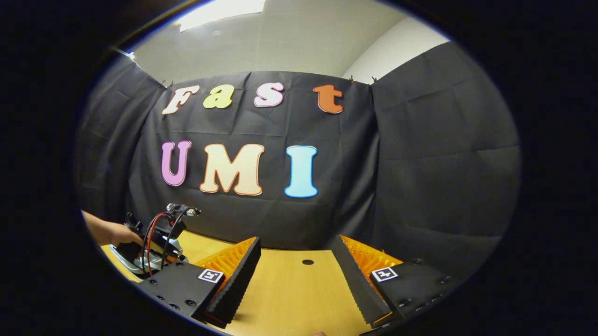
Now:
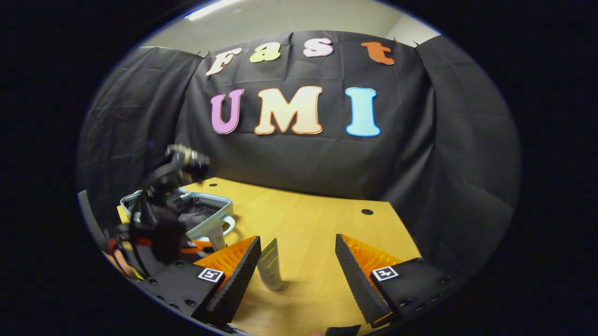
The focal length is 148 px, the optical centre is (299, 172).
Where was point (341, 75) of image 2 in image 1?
[285, 131]
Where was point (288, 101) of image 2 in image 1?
[231, 161]
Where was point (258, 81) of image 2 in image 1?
[206, 133]
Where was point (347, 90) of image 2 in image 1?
[289, 149]
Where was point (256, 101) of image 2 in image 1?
[202, 155]
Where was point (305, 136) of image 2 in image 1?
[246, 197]
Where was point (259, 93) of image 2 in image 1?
[206, 148]
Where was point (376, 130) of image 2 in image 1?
[313, 191]
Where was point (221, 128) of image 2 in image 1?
[170, 179]
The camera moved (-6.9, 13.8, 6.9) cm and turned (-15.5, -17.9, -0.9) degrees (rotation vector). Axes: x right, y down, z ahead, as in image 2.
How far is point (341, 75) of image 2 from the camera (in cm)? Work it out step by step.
In image 1: (285, 131)
Lens distortion: too large to triangulate
Depth by eye ~ 63.7 cm
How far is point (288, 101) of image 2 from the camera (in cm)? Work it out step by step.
In image 1: (231, 161)
Lens distortion: too large to triangulate
Depth by eye ~ 71.1 cm
